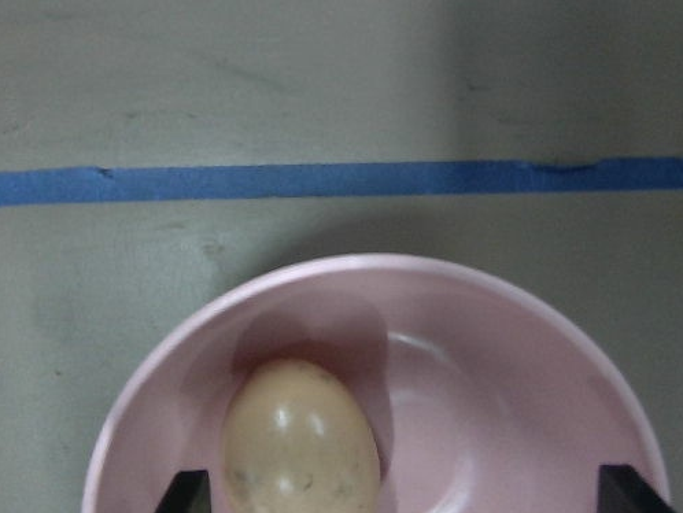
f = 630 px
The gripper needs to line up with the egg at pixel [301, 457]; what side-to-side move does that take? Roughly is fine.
left by 1 in
